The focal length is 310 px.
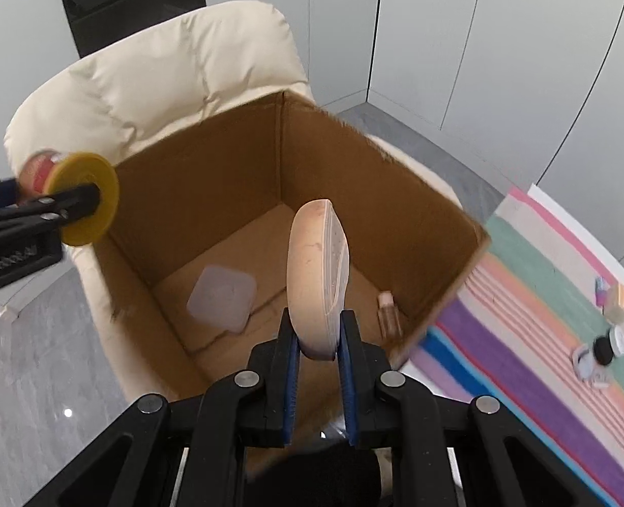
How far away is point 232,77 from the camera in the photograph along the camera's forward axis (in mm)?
450

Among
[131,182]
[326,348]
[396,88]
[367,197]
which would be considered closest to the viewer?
[326,348]

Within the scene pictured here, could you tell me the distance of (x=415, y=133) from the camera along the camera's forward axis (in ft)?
4.278

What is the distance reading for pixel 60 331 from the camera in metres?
0.796

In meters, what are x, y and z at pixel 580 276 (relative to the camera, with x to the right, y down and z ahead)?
(0.479, 0.049, 0.410)

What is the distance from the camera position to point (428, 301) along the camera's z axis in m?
0.365

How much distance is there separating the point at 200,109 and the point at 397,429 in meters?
0.542

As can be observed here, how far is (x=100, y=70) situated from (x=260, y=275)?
40.2 centimetres

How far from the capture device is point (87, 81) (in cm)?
32.0

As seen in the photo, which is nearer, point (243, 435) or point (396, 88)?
point (243, 435)

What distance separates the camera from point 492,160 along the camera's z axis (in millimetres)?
1067

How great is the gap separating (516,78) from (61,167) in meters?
1.186

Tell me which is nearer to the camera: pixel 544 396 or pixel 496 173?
pixel 544 396

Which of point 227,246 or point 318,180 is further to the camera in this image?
point 227,246

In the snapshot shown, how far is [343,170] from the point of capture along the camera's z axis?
0.359m

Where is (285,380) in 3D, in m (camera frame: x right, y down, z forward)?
(-0.007, 0.034, 0.080)

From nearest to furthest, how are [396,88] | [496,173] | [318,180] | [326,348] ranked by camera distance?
[326,348], [318,180], [496,173], [396,88]

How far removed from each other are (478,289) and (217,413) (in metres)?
0.430

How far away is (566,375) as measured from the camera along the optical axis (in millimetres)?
326

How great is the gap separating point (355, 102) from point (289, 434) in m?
1.564

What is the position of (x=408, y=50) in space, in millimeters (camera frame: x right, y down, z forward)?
(398, -833, 1058)

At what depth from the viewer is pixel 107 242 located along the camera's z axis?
284 millimetres

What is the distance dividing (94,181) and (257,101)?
0.246 meters
